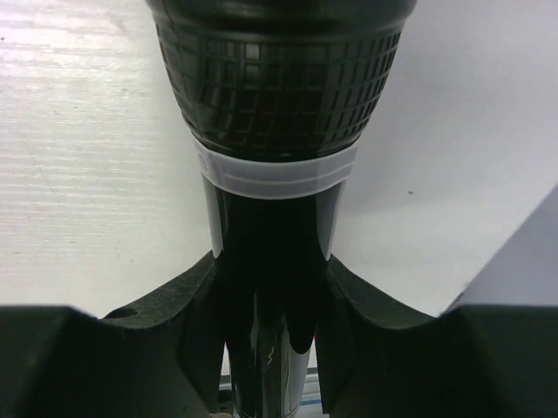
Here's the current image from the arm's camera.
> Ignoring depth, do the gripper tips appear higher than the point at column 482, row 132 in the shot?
No.
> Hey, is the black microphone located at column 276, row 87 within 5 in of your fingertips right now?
Yes.
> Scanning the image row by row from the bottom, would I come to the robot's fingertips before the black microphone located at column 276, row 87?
Yes.
